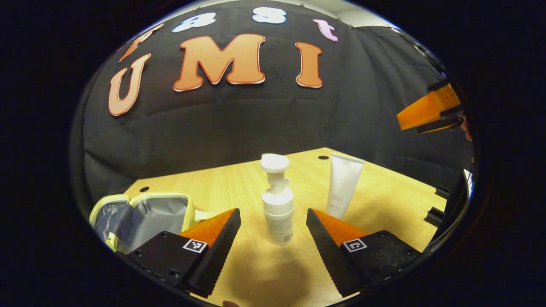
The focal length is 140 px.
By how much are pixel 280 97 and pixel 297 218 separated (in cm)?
51.8

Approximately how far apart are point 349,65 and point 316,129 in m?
0.458

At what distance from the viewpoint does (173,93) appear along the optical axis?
1.344 ft

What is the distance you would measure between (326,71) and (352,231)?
68.4cm

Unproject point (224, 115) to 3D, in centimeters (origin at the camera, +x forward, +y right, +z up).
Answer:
(53.6, -20.5, 19.6)

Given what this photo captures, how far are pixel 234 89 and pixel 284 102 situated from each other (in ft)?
0.731

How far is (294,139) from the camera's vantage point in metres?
0.653

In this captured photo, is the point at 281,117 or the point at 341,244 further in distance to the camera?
the point at 281,117

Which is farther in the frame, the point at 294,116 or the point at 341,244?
the point at 294,116

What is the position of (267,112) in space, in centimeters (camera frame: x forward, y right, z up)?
(56.3, -2.0, 21.4)

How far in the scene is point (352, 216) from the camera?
267mm

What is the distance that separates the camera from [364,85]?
53.1cm

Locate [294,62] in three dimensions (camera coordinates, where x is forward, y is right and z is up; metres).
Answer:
(0.452, 0.098, 0.461)

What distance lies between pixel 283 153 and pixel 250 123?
237mm

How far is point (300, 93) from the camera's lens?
535 millimetres

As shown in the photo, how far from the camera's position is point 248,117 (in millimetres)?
559

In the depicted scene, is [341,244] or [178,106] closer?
[341,244]

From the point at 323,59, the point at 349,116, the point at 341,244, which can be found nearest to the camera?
the point at 341,244

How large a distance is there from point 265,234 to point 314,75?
68.9 cm

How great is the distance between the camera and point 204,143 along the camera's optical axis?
1.826 feet

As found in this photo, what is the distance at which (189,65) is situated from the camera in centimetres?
37.2

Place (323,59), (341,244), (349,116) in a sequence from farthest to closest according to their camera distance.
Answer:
(349,116)
(323,59)
(341,244)

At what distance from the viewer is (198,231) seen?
8.4 centimetres
